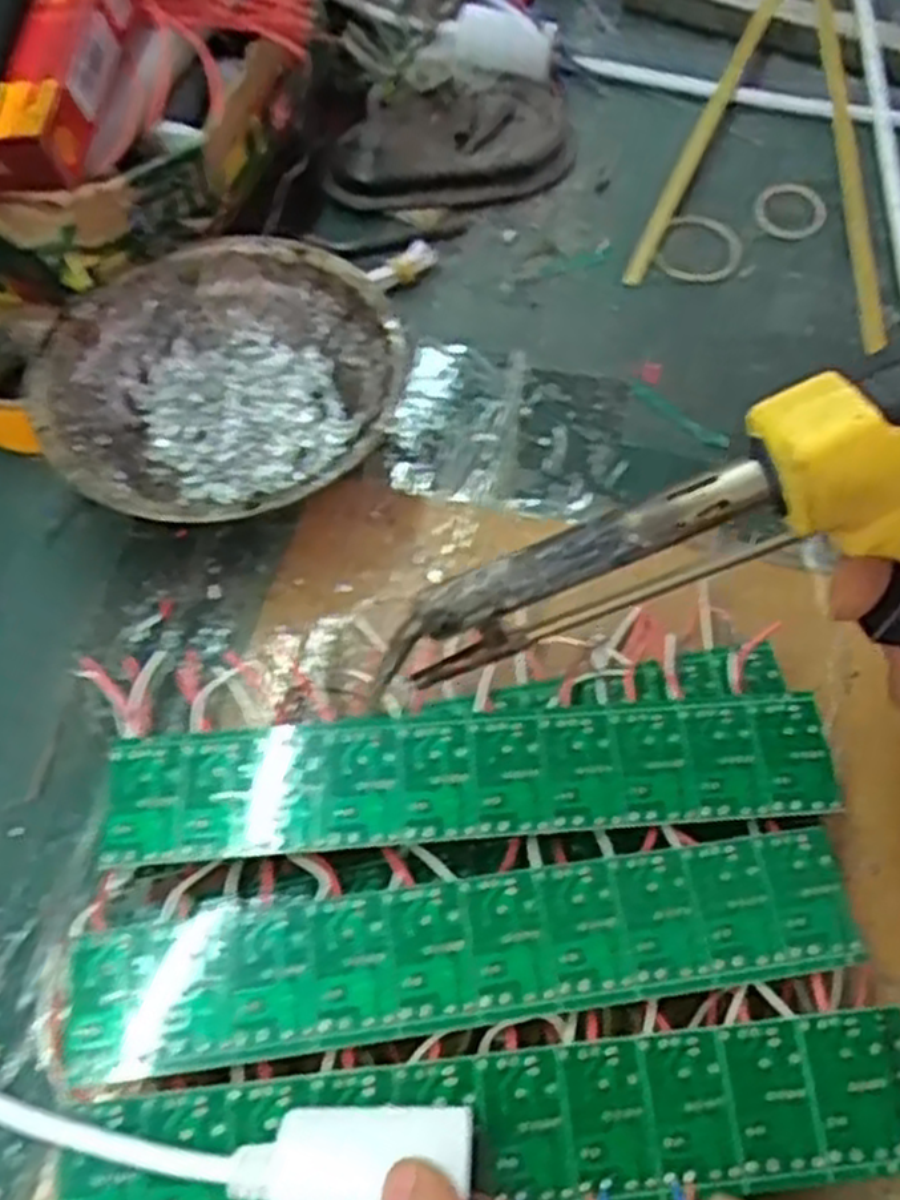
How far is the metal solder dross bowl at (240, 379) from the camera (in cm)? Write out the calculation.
Opposite edges: (22, 375), (406, 375)
True span ≈ 13.9 cm
Span in pixels = 406 − 22 = 384 px
Focal length ≈ 1060 px
Distance from the camera = focal length × true span / span in pixels = 1060 × 13.9 / 384 = 38.4 cm
